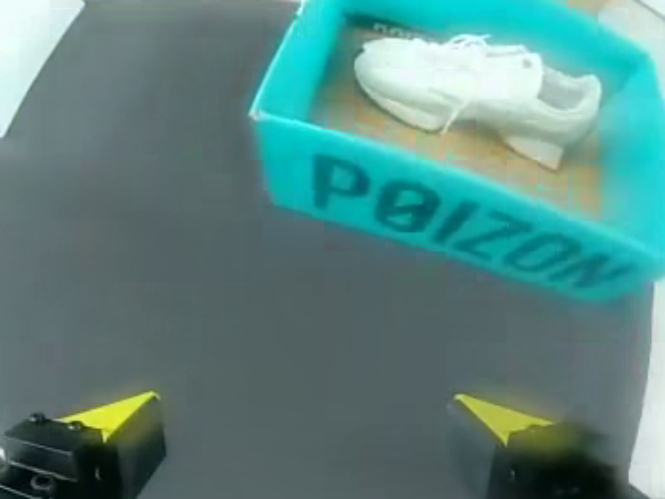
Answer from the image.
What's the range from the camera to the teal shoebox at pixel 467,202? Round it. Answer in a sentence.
Measured from the camera, the teal shoebox at pixel 467,202 is 30 cm away.
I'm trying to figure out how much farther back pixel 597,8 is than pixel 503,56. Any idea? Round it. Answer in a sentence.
Subtracting the depth of pixel 503,56 from that of pixel 597,8 gives 104 cm.
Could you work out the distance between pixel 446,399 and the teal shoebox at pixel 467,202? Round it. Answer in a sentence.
Pixel 446,399 and the teal shoebox at pixel 467,202 sit about 20 cm from each other.
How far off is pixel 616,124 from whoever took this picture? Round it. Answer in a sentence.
The distance between the lens and pixel 616,124 is 42 cm.
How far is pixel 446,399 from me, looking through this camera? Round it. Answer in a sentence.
Pixel 446,399 sits 37 cm from the camera.
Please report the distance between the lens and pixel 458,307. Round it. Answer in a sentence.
As far as I can tell, pixel 458,307 is 40 cm from the camera.
